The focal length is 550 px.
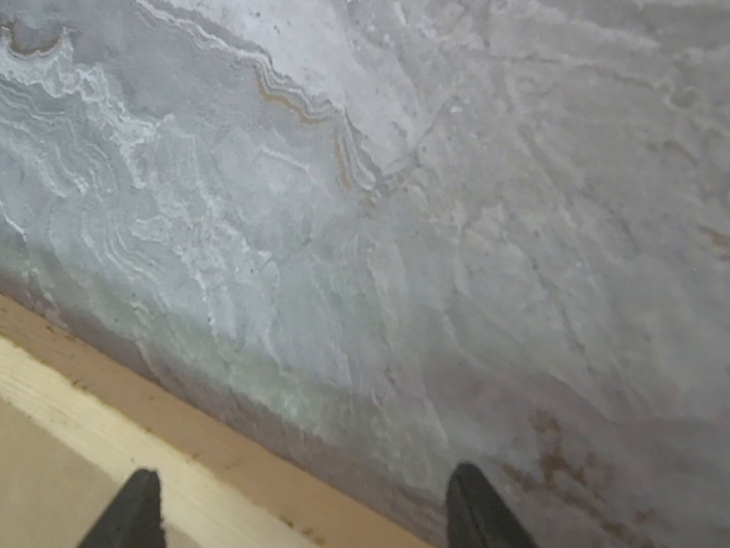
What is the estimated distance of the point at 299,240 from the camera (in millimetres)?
133

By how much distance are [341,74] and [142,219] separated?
69mm

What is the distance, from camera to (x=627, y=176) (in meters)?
0.108

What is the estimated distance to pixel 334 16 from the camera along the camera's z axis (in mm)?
129

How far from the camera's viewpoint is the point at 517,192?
0.115 meters

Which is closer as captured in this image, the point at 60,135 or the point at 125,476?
the point at 125,476

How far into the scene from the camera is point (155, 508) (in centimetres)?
9.3

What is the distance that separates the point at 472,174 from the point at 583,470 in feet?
0.182

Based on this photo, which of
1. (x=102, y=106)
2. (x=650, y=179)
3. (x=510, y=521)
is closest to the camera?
(x=510, y=521)

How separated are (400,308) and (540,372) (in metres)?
0.029

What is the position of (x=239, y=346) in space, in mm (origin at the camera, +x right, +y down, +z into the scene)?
(-32, 16, 139)

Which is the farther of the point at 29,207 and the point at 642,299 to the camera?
the point at 29,207

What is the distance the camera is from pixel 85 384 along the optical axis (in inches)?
5.31

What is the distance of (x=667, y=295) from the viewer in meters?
0.106

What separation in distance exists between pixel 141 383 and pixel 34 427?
0.040 meters

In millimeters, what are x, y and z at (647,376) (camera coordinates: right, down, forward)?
(49, 16, 108)

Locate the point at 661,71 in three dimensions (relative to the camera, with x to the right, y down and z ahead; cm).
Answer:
(5.5, -3.6, 10.6)

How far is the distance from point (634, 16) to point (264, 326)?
10.1cm

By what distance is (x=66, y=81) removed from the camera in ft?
0.536

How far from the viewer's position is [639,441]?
10.9 centimetres

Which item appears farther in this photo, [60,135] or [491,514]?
[60,135]

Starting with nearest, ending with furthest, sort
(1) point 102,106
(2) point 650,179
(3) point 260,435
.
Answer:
(2) point 650,179 < (3) point 260,435 < (1) point 102,106

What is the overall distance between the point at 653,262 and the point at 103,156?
0.471 ft
